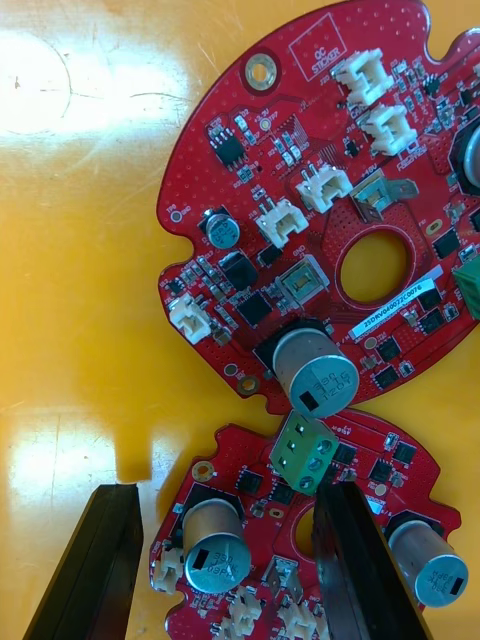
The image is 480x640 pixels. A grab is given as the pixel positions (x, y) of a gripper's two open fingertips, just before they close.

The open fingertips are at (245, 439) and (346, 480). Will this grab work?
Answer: Yes

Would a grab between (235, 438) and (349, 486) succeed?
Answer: Yes

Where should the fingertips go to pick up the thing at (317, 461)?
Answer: [[253, 438], [353, 456]]

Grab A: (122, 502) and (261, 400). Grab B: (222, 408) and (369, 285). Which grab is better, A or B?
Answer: B

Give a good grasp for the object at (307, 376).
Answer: [[238, 403], [371, 311]]

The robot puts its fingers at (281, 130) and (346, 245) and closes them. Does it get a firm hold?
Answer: Yes

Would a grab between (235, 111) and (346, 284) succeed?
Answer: Yes

